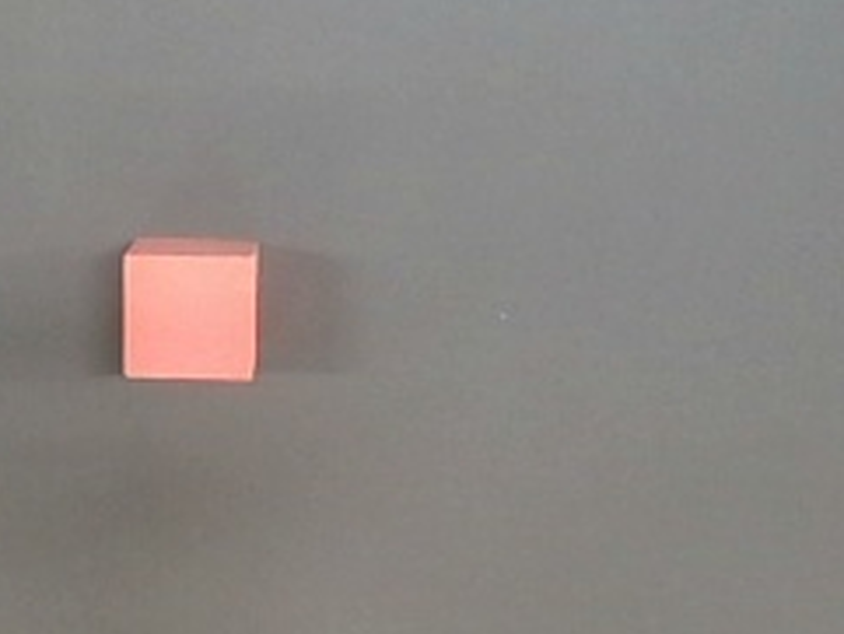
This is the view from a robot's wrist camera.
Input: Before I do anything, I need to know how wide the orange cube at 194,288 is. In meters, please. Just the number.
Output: 0.063
